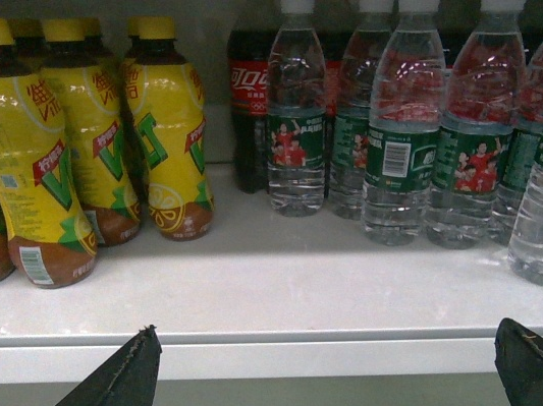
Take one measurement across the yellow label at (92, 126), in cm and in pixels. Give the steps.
Real size ≈ 13.0 cm
Edge pixels: (75, 68), (118, 211)
Apparent size = √((118 − 75)² + (211 − 68)²) = 149 px
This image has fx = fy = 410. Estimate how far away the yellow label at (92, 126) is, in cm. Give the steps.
Depth = focal length × real size ÷ apparent size = 410 × 13.0 ÷ 149 = 35.8 cm
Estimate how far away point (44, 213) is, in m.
0.319
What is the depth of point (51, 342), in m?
0.306
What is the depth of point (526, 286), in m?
0.355
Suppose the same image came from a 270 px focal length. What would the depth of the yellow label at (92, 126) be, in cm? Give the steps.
Depth = focal length × real size ÷ apparent size = 270 × 13.0 ÷ 149 = 23.6 cm
